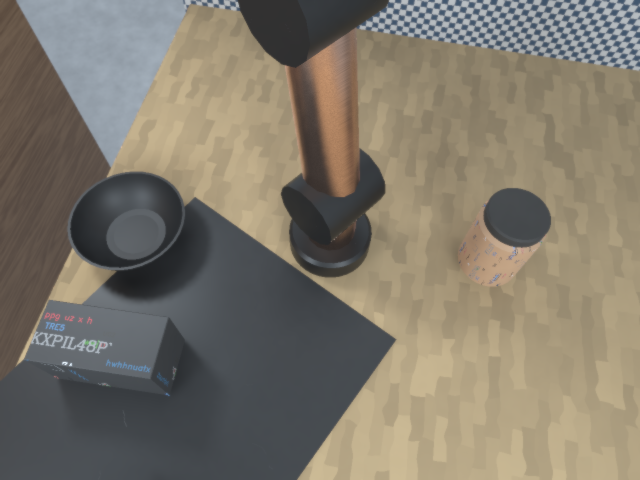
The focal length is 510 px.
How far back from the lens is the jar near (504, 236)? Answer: 51.5 centimetres.
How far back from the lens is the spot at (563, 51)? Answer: 78.3 centimetres.
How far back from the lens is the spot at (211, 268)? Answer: 61.2 centimetres.
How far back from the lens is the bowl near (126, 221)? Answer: 63.6 centimetres.
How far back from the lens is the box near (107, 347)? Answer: 48.8 centimetres.
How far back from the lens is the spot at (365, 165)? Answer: 51.2 centimetres.
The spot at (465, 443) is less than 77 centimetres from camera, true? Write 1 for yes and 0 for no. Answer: 1
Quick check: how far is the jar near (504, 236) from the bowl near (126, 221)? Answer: 44.4 centimetres.
